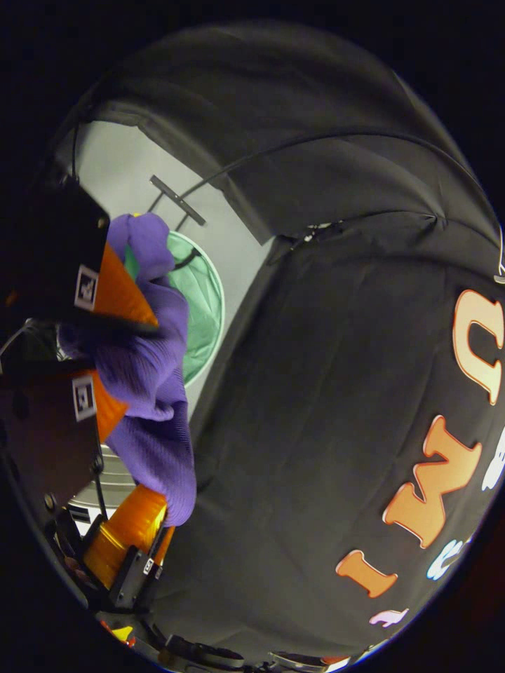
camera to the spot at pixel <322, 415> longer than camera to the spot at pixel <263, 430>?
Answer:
no
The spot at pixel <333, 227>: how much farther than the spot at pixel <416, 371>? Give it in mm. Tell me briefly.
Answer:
Depth difference is 319 millimeters.
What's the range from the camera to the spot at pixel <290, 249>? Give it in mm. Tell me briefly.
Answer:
Around 844 millimeters.
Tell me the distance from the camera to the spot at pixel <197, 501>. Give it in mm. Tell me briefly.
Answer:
That's 663 millimeters.
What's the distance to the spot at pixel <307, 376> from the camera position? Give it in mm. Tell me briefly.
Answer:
Approximately 649 millimeters.
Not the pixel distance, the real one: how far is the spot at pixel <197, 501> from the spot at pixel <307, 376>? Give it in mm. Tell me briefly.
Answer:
Close to 665 millimeters.
